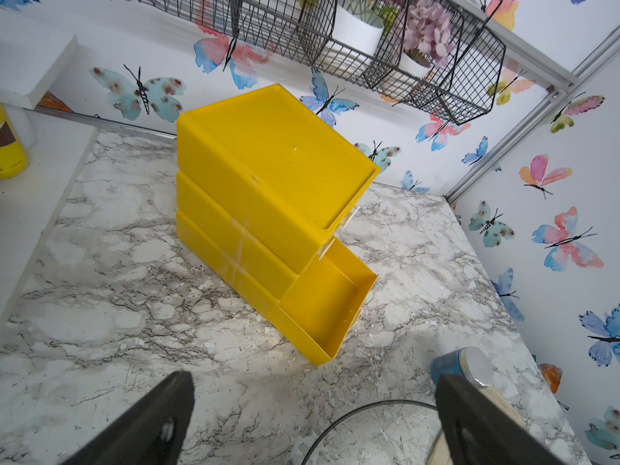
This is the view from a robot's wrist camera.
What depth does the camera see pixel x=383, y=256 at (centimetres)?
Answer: 62.0 centimetres.
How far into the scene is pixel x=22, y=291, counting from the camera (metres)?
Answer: 0.332 metres.
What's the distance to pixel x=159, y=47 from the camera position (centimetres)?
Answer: 46.9 centimetres.
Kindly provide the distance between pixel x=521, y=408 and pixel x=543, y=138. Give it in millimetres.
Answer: 646 millimetres.
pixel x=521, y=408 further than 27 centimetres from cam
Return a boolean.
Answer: True
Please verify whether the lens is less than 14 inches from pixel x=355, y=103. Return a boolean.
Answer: False
